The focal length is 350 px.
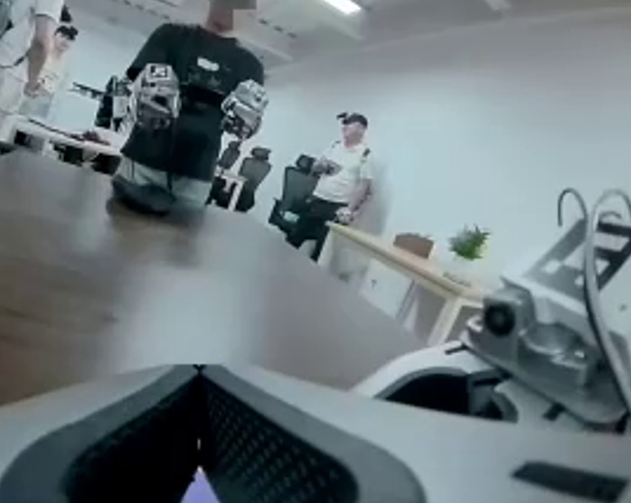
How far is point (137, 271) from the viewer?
1.330 feet

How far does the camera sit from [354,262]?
3394 millimetres

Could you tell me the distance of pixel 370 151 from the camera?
336.9 cm

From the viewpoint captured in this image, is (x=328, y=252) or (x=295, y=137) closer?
(x=328, y=252)

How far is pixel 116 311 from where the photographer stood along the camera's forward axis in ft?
0.993

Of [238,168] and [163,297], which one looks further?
[238,168]

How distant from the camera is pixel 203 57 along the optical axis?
0.956 meters

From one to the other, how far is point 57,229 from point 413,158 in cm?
295.3

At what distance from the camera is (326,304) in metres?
0.612

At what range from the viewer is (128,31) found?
3.786m

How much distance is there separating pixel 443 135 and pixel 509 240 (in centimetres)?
96.8

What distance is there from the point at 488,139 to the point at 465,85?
49.8 cm

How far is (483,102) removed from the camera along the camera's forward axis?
2515mm

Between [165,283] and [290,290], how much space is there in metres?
0.242

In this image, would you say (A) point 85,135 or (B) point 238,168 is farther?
(B) point 238,168

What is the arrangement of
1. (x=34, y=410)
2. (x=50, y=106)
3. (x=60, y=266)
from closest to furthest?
1. (x=34, y=410)
2. (x=60, y=266)
3. (x=50, y=106)

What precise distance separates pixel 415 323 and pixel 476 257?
3.008 ft

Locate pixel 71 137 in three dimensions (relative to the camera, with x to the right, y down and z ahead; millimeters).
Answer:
(-1267, -592, 1505)

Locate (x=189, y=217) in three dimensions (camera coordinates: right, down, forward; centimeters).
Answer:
(-29.9, -7.8, 81.6)

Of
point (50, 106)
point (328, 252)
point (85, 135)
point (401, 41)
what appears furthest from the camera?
point (401, 41)

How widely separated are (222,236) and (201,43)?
66.2cm

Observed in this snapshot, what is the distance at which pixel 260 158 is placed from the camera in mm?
4258

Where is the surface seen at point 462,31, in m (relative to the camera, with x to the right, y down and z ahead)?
(1.297, -1.691, 2.618)
